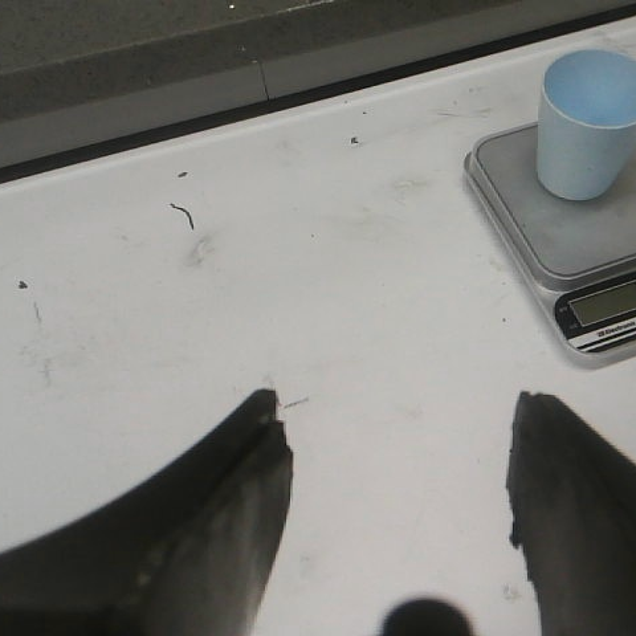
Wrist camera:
<question>After a pan to centre the pale blue cup at x=598, y=93 that goes twice as far as needed, on which side of centre does the pale blue cup at x=598, y=93 end up, left or right?</question>
<answer>Left.</answer>
<question>When the pale blue cup at x=598, y=93 is dragged toward the photo's centre, which side of it leads, left or right?</question>
<answer>Left.</answer>
